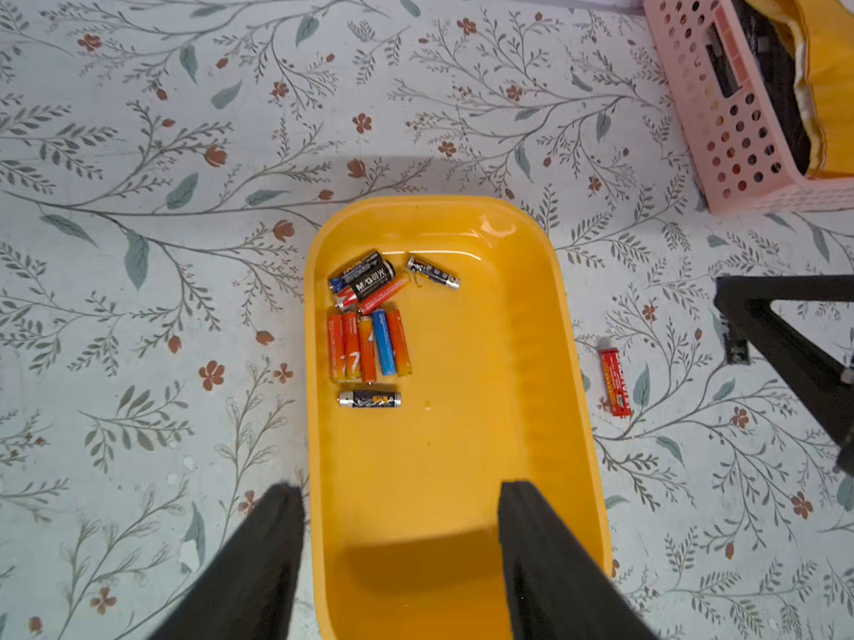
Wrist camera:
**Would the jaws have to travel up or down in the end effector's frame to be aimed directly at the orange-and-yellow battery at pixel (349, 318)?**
Down

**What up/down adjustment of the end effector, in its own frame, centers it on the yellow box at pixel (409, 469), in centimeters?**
Down: 15.5 cm

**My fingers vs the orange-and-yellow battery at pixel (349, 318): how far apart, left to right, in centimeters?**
Left: 4.5 cm

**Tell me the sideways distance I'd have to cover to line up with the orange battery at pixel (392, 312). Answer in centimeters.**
Left: 1.6 cm

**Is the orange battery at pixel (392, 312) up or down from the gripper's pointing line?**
Down

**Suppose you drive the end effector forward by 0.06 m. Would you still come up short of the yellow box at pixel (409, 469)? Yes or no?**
Yes

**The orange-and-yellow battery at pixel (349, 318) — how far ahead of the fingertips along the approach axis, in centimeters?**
Approx. 18.6 cm

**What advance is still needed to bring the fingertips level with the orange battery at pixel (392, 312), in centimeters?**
Approx. 19.6 cm

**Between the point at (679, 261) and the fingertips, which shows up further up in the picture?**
The point at (679, 261)

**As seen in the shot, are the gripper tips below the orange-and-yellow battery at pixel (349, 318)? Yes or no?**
Yes

